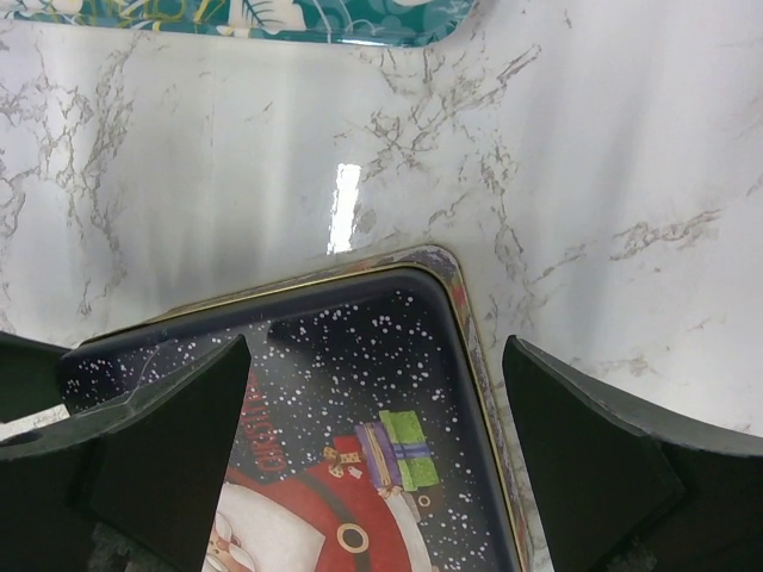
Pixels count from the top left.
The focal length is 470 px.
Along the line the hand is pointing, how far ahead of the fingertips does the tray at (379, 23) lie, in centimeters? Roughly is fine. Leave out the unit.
12

